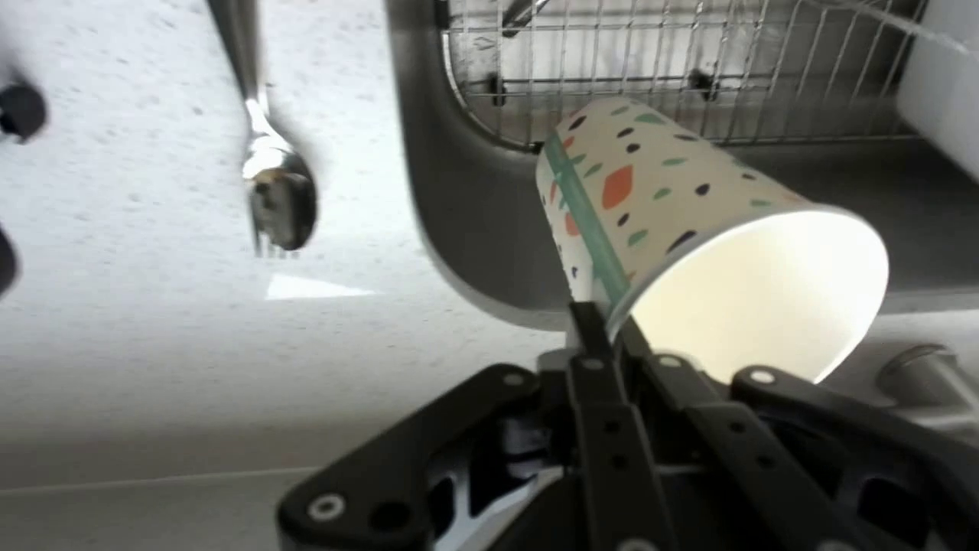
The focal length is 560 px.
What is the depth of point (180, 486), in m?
0.41
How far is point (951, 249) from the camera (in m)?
0.43
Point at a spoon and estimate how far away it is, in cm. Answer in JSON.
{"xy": [280, 186], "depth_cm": 24.8}
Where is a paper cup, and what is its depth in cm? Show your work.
Position in the image: (743, 268)
Edges: (536, 173), (858, 341)
Apparent size = √((858 − 536)² + (341 − 173)²) = 363 px
True size ≈ 12.1 cm
Distance from the camera = focal length × true size / apparent size = 560 × 12.1 / 363 = 18.7 cm
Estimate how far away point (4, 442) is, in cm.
37.2
